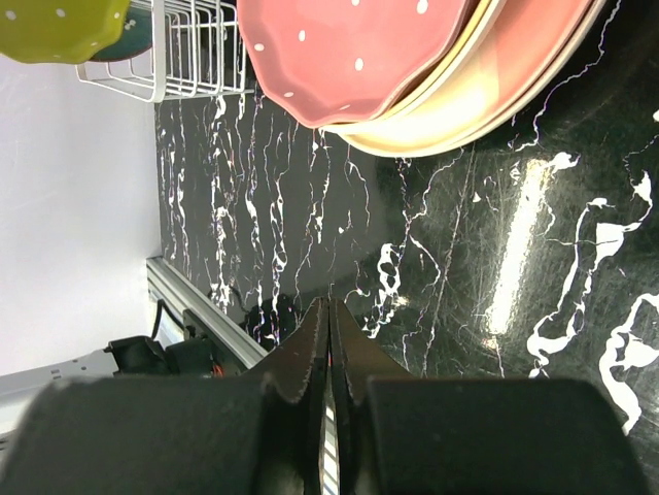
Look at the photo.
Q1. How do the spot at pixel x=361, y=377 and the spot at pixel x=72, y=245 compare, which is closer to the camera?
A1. spot at pixel x=361, y=377

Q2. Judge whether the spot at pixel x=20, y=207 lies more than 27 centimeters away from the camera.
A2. yes

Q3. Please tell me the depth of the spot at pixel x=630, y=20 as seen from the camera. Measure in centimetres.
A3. 19.0

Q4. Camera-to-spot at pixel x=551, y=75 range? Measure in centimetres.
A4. 17.8

